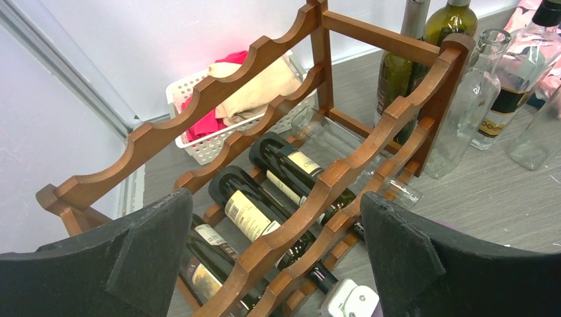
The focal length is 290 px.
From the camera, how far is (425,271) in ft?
0.269

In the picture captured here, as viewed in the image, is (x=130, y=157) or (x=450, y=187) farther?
(x=450, y=187)

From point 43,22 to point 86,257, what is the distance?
2.184ft

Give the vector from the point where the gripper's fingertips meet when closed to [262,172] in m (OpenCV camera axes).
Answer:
(-0.030, 0.005, 0.383)

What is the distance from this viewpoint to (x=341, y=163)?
249 mm

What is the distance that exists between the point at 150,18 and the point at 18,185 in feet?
1.243

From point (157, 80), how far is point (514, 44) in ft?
2.224

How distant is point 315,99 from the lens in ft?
1.885

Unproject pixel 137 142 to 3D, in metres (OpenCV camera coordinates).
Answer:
(-0.161, -0.020, 0.321)

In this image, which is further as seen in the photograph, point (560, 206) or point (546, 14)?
point (560, 206)

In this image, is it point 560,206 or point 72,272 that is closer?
point 72,272

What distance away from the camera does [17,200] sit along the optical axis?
0.423 metres

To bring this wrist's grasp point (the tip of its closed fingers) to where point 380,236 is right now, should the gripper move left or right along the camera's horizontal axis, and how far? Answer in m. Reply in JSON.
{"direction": "right", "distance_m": 0.044}

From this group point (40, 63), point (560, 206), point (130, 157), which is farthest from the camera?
point (40, 63)

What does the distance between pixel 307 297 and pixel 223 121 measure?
357 millimetres

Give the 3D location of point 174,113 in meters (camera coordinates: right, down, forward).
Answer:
(-0.226, -0.100, 0.612)

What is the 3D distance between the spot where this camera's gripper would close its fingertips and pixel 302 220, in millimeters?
108

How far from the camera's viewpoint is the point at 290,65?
640 millimetres

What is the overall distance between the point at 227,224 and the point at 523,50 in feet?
1.689

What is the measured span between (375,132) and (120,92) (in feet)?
2.082

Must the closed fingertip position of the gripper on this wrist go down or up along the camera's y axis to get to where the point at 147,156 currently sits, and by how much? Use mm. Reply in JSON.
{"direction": "up", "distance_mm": 22}

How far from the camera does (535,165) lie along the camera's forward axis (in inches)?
18.69

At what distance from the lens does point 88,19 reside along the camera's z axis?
54.3 cm

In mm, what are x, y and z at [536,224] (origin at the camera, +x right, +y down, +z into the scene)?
(389, 97, 430)

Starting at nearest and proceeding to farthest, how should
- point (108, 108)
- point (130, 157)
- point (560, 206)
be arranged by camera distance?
point (130, 157) < point (560, 206) < point (108, 108)

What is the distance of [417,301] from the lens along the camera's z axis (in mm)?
86

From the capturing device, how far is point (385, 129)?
274 millimetres
